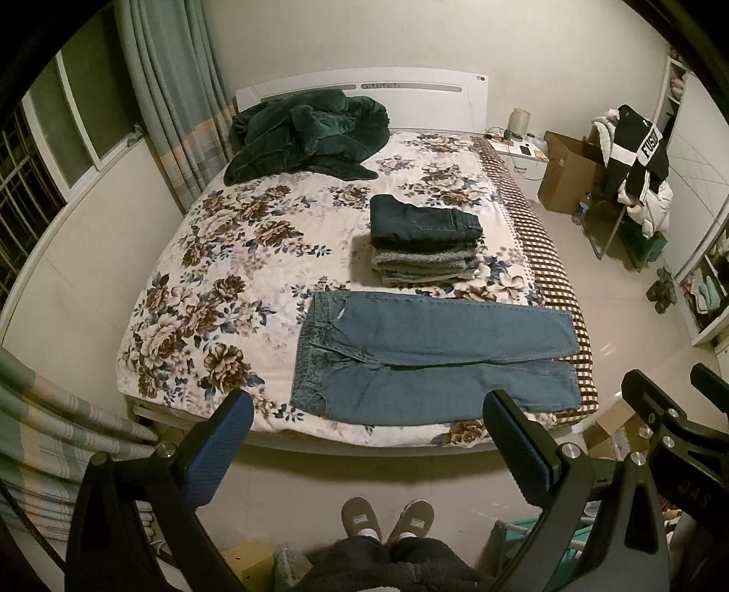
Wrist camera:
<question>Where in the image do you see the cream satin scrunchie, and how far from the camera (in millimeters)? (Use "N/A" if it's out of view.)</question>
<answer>N/A</answer>
<question>Point to a floral-quilted bed, then give the depth in millimeters. (Use "N/A" if it's out of view.)</question>
<answer>(214, 283), 932 millimetres</answer>
